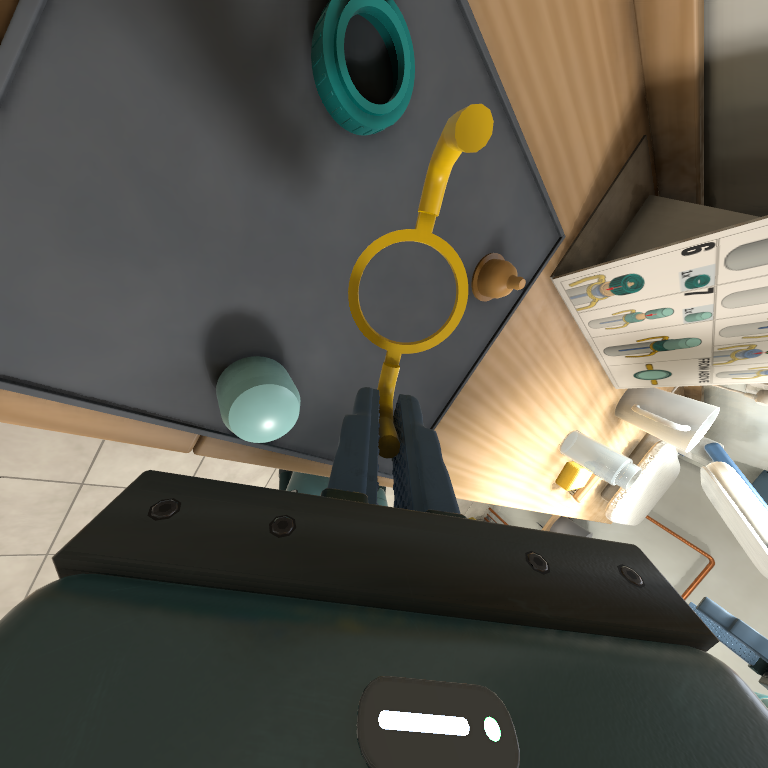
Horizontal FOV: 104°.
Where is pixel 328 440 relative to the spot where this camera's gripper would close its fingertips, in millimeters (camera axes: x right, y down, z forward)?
(-56, 44, 142)

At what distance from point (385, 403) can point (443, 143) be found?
0.353 ft

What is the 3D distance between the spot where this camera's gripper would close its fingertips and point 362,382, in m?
0.14

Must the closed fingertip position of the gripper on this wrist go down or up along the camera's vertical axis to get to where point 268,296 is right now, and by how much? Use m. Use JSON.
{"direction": "up", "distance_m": 0.075}

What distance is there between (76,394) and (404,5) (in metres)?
0.31

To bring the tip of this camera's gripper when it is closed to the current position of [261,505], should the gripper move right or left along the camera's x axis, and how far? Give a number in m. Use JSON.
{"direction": "left", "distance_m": 0.024}

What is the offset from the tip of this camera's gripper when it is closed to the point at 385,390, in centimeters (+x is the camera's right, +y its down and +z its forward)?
(0.0, -0.9, 1.0)

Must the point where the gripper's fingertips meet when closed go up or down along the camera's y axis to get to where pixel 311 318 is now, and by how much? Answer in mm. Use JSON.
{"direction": "up", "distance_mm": 64}

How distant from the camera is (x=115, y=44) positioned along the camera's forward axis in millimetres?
135

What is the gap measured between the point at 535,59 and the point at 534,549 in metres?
0.37

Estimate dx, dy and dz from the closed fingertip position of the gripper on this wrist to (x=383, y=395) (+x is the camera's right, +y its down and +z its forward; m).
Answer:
(-0.001, -0.006, 0.008)

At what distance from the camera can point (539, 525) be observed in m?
2.48

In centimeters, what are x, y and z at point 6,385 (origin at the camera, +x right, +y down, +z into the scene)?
(-20.4, 0.1, 16.0)

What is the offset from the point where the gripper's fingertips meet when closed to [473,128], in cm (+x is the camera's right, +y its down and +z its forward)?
(2.2, -7.7, -7.7)

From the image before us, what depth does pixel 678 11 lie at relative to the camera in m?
0.26

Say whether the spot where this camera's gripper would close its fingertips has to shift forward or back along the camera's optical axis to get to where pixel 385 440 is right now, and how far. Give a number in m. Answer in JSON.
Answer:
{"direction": "back", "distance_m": 0.038}

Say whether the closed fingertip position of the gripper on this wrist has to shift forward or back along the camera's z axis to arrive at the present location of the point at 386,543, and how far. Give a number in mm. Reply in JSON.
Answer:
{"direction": "back", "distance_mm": 96}

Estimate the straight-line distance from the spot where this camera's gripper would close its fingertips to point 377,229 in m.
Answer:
0.15

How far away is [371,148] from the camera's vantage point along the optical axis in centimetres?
20.5

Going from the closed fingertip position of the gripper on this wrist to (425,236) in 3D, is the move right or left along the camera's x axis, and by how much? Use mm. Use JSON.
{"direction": "right", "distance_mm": 19}
